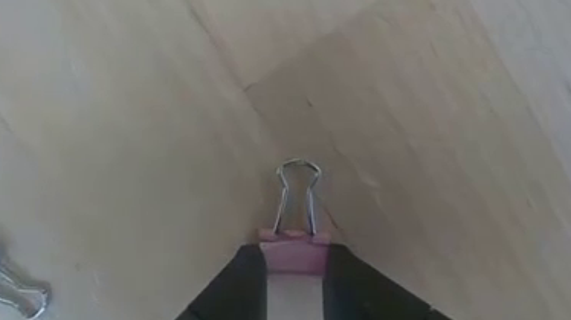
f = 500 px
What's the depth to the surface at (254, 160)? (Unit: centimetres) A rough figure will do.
9 centimetres
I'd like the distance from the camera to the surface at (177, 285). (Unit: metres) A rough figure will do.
0.10 metres
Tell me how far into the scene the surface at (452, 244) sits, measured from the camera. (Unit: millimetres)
96 millimetres
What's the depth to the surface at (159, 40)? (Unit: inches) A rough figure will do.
3 inches
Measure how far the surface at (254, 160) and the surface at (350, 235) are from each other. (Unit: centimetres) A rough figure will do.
2 centimetres
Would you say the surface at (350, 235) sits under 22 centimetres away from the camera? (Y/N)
Y
